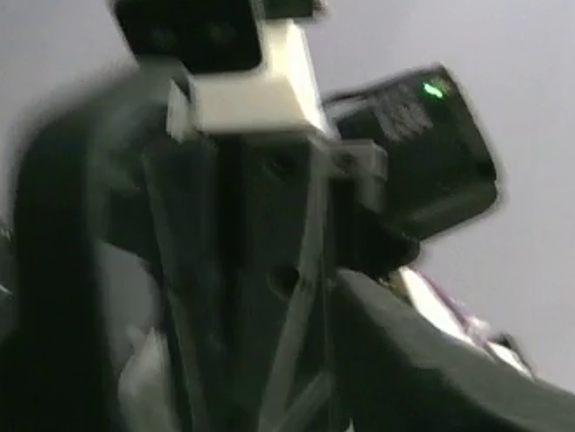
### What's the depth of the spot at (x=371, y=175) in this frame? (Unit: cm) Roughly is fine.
about 21 cm

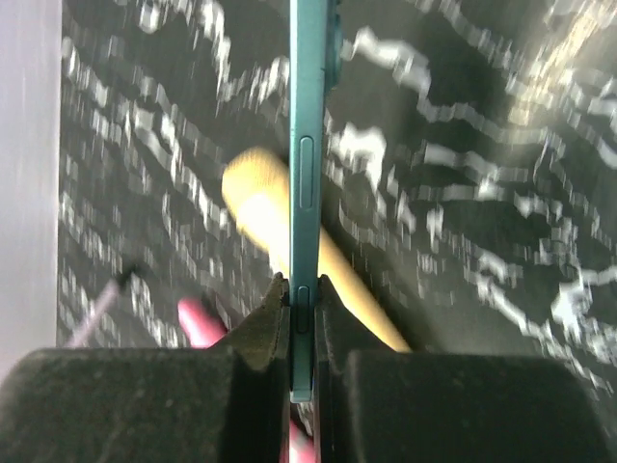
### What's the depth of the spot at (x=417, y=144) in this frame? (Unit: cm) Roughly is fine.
about 21 cm

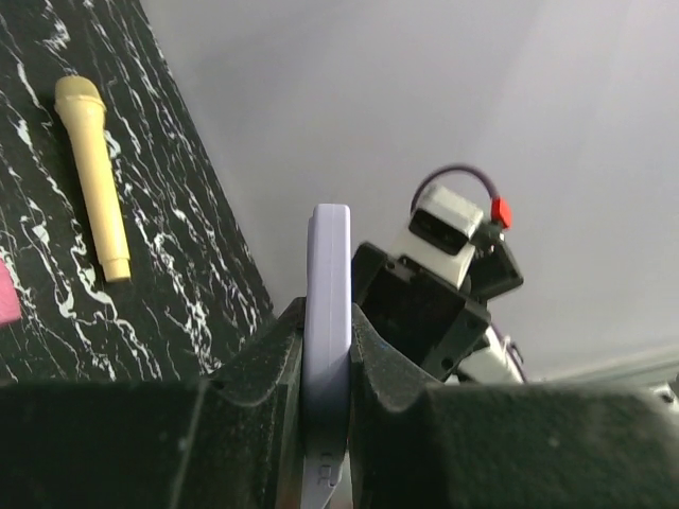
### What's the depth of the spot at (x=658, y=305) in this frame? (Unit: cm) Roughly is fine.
about 74 cm

